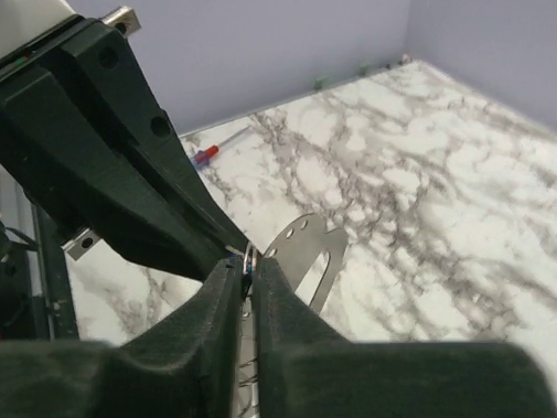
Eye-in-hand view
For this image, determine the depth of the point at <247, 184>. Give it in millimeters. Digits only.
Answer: 618
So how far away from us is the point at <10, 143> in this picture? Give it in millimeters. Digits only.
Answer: 158
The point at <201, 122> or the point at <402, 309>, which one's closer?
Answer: point at <402, 309>
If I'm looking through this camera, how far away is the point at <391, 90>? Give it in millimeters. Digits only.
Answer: 775
